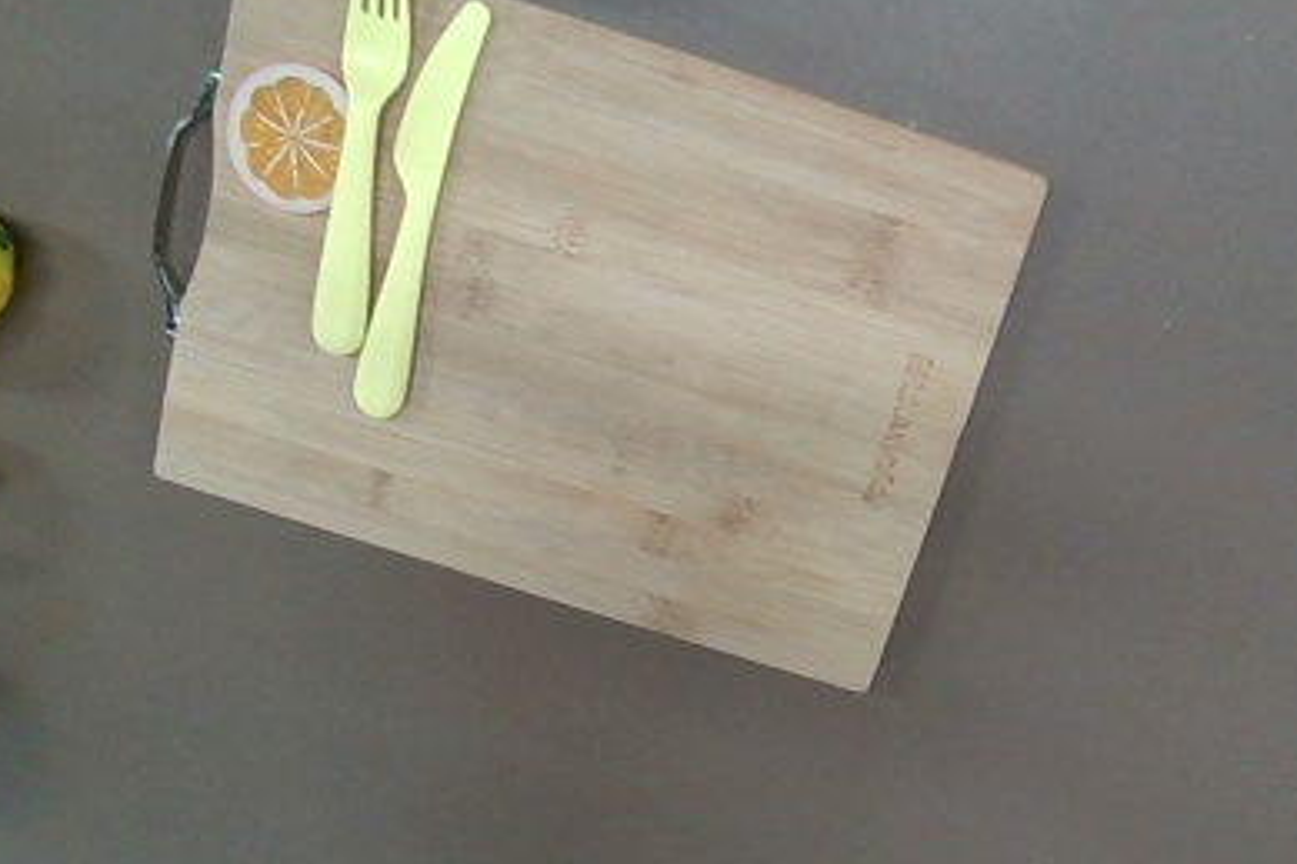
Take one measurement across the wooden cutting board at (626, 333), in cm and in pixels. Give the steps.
Physical span ≈ 32.3 cm
Edge pixels: (215, 195), (954, 444)
Apparent span = √((954 - 215)² + (444 - 195)²) = 780 px
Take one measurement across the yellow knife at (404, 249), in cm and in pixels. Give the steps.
Physical span ≈ 16.6 cm
Edge pixels: (370, 411), (456, 13)
Apparent span = √((456 - 370)² + (411 - 13)²) = 407 px
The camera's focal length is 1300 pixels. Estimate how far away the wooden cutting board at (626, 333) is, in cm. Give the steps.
Depth = focal length · physical span / apparent span = 1300 · 32.3 / 780 = 53.8 cm
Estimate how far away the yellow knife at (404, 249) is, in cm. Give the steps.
Depth = focal length · physical span / apparent span = 1300 · 16.6 / 407 = 53.0 cm
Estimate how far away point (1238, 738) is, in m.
0.60
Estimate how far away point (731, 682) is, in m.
0.60
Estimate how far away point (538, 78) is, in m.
0.51
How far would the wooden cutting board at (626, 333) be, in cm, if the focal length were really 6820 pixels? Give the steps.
Depth = focal length · physical span / apparent span = 6820 · 32.3 / 780 = 282.4 cm
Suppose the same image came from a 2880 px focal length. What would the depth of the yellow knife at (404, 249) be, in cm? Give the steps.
Depth = focal length · physical span / apparent span = 2880 · 16.6 / 407 = 117.5 cm
